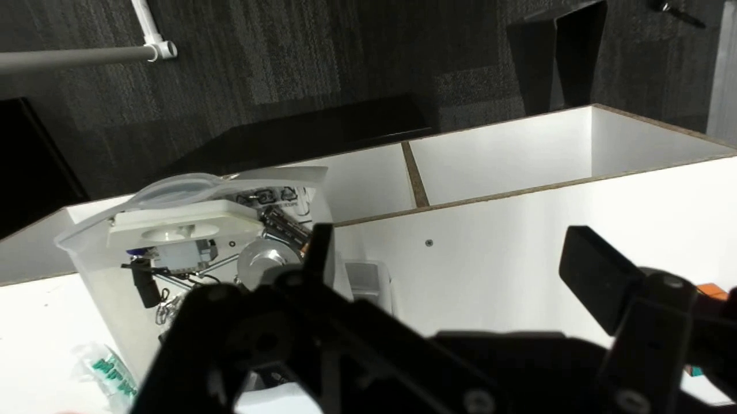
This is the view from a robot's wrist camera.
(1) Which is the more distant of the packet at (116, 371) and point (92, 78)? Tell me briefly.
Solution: Probably point (92, 78).
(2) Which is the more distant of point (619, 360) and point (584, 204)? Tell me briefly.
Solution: Probably point (584, 204).
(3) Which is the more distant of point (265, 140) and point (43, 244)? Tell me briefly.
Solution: Probably point (265, 140).
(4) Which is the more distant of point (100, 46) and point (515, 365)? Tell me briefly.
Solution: Probably point (100, 46).
